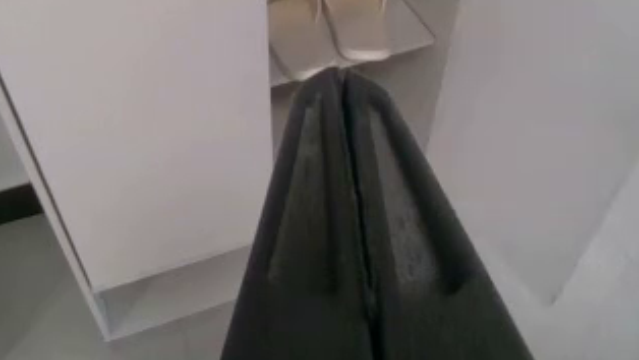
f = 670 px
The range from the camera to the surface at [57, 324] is 961 millimeters.
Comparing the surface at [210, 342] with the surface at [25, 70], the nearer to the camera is the surface at [25, 70].
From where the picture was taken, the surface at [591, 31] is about 654 millimeters away.
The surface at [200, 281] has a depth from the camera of 984 millimeters.
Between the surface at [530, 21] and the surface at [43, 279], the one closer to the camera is the surface at [530, 21].
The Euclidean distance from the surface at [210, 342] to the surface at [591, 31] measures 632 millimeters.
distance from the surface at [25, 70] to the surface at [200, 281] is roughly 502 millimeters
